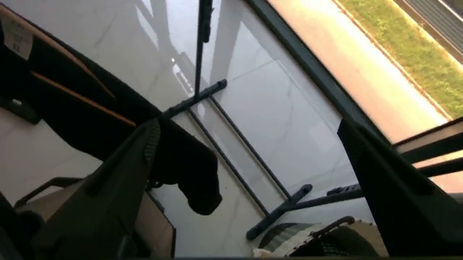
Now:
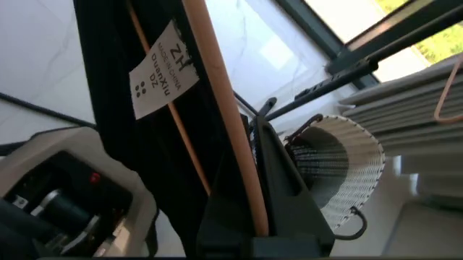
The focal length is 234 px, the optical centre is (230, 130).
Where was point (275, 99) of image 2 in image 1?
[310, 186]
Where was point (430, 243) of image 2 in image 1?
out of view
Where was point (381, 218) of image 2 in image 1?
out of view
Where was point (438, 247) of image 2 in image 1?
out of view
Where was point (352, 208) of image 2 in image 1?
out of view
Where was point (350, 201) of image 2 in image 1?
out of view
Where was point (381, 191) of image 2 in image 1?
out of view
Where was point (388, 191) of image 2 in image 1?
out of view
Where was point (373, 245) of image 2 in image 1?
out of view
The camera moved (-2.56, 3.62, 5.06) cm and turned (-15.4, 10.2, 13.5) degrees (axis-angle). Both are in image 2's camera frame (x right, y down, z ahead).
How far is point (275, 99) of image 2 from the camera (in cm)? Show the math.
Match in image 1: (310, 186)
Lens distortion: small
Corrected for the turn = (310, 186) rotated by (15.4, -10.2, -13.5) degrees = (268, 107)
Disparity in y = 107 − 99 = 8 px, too small to triangulate
Depth ≈ 149.0 cm
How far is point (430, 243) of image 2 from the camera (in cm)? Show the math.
Match in image 1: out of view, so can't triangulate
Depth ≈ 147.4 cm
